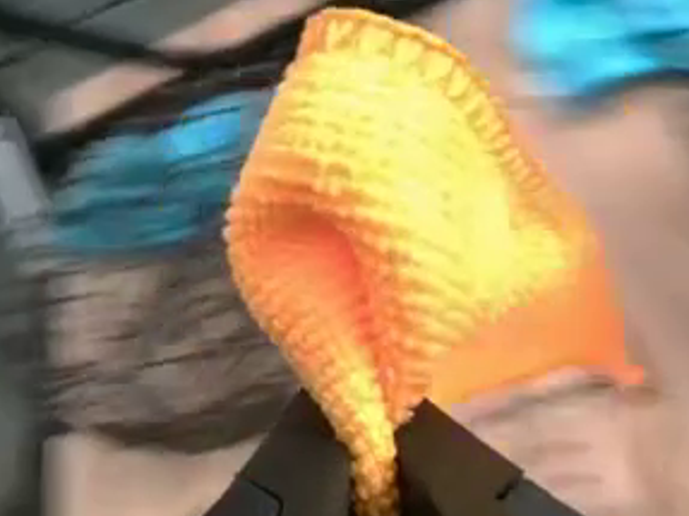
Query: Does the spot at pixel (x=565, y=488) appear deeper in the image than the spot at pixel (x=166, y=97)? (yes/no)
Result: No.
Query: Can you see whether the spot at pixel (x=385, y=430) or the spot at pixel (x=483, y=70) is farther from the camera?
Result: spot at pixel (x=483, y=70)
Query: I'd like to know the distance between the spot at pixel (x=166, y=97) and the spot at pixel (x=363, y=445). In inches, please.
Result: 30.3
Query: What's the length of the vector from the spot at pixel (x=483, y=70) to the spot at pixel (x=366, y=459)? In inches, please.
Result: 25.0
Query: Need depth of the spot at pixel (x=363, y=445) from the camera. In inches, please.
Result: 3.3
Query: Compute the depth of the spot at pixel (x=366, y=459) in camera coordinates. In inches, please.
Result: 3.3
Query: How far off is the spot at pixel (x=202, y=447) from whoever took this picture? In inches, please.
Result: 20.7
